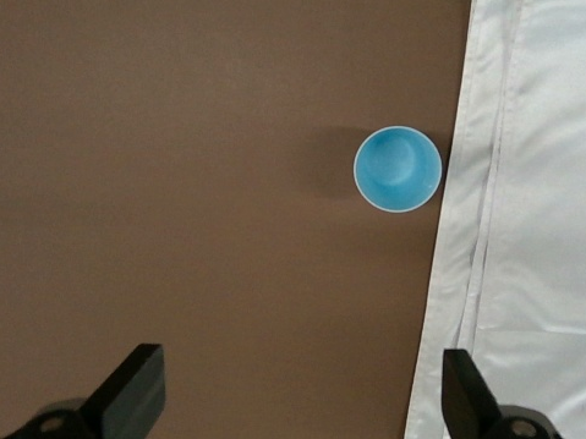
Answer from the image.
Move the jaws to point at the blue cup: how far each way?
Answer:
right: 7.5 centimeters; up: 6.3 centimeters
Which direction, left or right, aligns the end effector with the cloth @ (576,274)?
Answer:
right
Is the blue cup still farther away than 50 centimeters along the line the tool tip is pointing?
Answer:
no
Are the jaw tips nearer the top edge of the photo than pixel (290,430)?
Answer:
yes
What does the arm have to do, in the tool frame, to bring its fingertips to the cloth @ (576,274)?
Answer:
right: 27.1 centimeters; down: 5.8 centimeters; forward: 34.1 centimeters
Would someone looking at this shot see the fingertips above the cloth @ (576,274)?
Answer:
no
